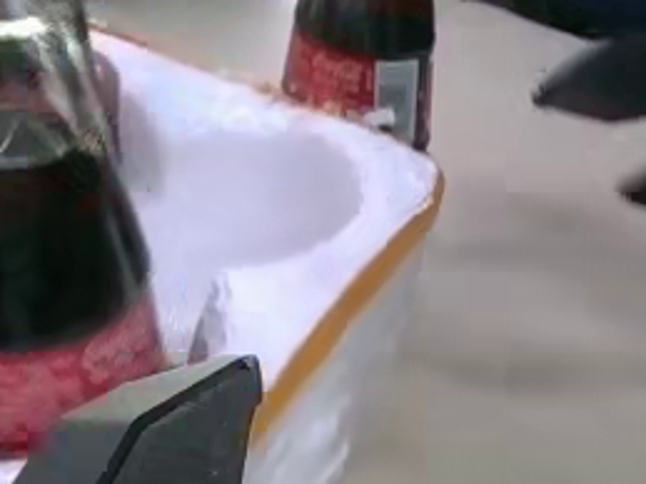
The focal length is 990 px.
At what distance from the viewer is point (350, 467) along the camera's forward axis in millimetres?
311

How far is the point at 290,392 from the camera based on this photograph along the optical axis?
0.704 ft

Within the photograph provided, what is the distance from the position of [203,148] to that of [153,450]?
224 millimetres

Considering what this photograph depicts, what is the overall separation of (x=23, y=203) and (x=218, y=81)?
142 mm

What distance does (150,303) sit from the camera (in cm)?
21.0

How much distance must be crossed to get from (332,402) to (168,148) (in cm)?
9.1

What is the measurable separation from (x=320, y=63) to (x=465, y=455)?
138 millimetres

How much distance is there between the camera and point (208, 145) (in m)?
0.30

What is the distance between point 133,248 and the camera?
0.662 feet

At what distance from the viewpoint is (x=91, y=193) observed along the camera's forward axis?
188 mm

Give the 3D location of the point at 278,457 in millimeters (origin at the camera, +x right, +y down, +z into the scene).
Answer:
(-10, 50, 229)

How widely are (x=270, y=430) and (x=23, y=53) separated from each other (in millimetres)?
88

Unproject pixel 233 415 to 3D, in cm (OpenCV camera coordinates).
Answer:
(-0.8, 1.7, 9.8)

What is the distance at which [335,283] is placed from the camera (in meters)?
0.23

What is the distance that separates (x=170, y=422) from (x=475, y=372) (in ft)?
0.93

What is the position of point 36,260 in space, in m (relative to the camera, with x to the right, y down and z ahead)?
(-0.049, 0.004, 0.185)

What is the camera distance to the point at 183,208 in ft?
0.94

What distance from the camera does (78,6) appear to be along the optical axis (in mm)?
173
